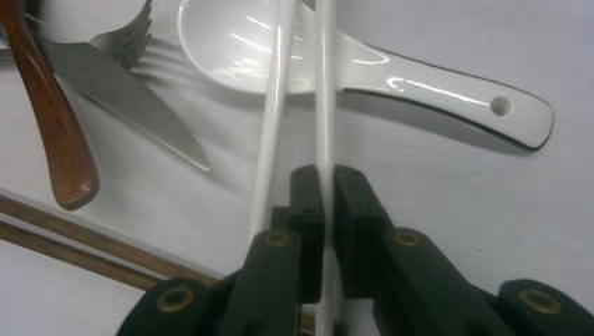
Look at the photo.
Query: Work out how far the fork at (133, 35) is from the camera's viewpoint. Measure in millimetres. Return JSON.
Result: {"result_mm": 141}
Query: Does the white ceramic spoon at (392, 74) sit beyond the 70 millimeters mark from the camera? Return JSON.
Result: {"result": true}
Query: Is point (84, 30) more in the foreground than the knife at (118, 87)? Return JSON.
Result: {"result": false}
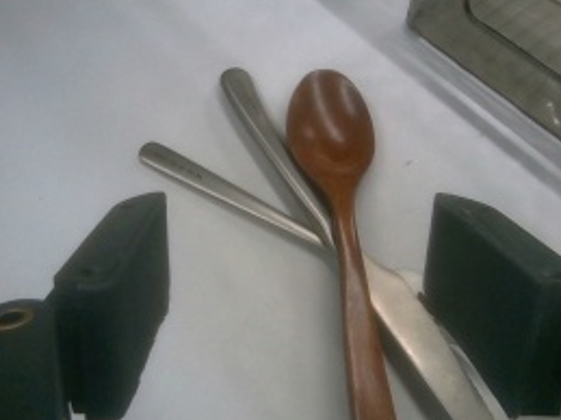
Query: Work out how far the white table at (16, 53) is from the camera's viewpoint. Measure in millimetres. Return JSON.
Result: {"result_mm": 270}
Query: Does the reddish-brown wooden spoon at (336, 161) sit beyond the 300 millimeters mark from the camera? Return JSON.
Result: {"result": false}
